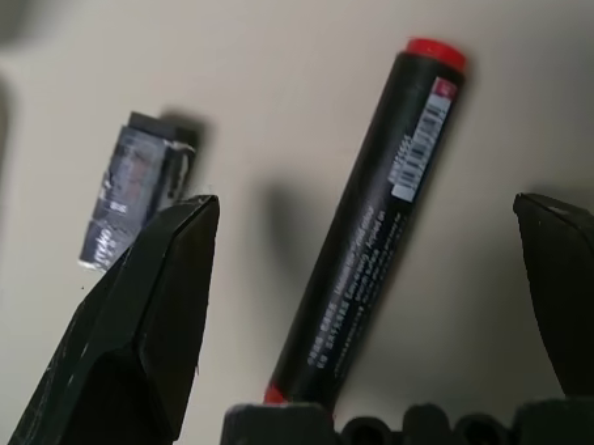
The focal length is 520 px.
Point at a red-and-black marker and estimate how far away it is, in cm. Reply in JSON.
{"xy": [397, 155], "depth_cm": 12.5}
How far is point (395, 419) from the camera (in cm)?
13.5
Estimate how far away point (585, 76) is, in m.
0.132
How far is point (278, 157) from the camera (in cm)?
14.3
